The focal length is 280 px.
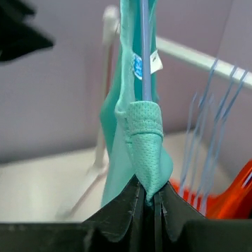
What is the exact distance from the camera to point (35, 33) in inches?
13.40

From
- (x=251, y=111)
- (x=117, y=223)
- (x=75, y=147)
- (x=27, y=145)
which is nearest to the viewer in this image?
(x=117, y=223)

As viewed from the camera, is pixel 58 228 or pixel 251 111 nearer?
pixel 58 228

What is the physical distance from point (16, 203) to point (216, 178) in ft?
2.022

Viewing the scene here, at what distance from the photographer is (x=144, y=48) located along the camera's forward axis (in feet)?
0.420

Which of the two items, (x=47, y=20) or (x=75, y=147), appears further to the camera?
(x=75, y=147)

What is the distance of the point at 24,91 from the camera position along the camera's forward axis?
0.766m

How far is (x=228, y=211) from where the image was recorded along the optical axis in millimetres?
437

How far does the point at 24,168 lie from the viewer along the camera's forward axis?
859mm

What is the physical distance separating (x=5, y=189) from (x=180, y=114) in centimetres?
63.4

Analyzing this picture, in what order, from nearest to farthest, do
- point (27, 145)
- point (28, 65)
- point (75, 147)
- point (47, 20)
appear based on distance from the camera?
point (47, 20)
point (28, 65)
point (27, 145)
point (75, 147)

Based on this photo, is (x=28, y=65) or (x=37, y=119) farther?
(x=37, y=119)

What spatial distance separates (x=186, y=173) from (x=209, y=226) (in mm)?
873

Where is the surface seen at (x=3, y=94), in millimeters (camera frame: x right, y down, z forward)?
(-316, -81, 750)

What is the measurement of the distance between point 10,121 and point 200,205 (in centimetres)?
59.3

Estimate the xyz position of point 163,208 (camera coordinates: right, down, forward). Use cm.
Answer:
(1.3, 2.8, 9.1)

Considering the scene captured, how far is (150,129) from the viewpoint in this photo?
114 millimetres

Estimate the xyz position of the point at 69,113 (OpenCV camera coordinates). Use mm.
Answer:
(-169, -37, 862)

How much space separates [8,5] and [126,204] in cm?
28.8

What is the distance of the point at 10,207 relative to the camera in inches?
29.67

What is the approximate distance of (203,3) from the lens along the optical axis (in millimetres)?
769

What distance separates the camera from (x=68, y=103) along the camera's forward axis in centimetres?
83.8

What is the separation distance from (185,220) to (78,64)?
72.7 centimetres
